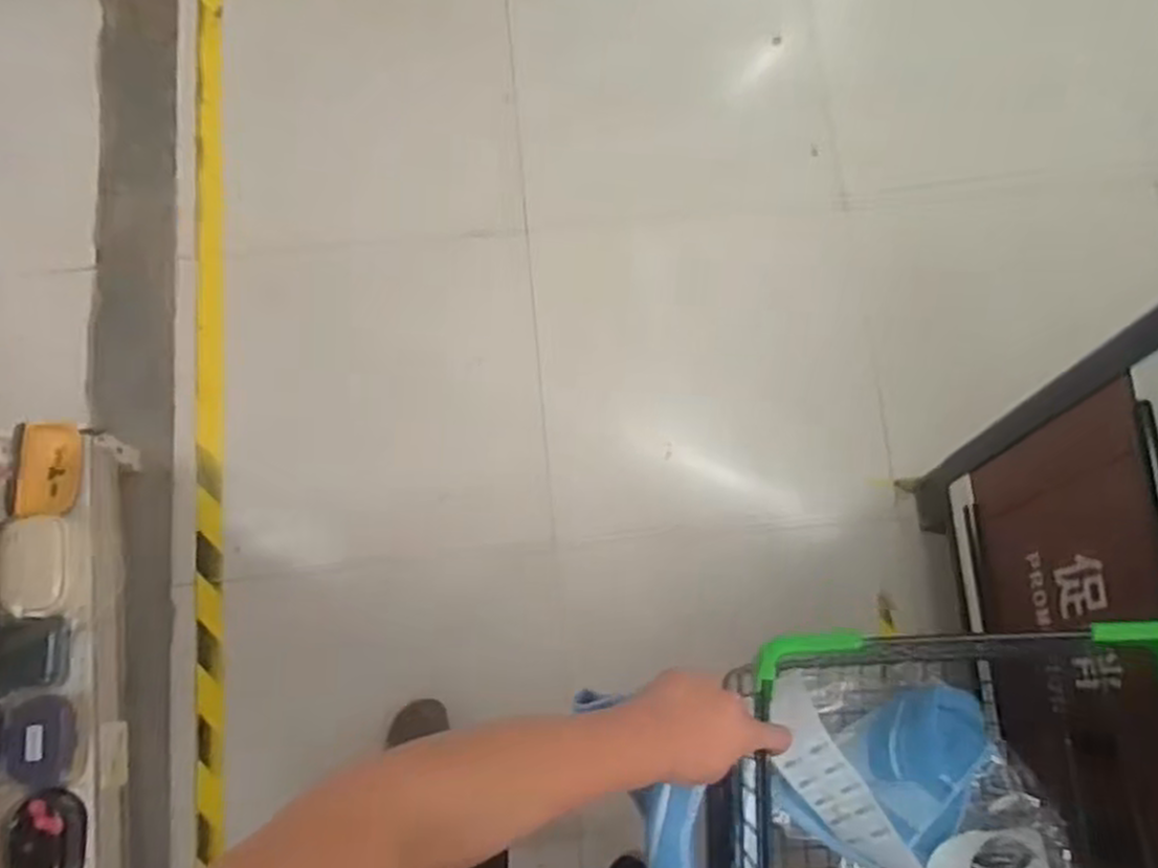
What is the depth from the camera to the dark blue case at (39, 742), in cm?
115.1
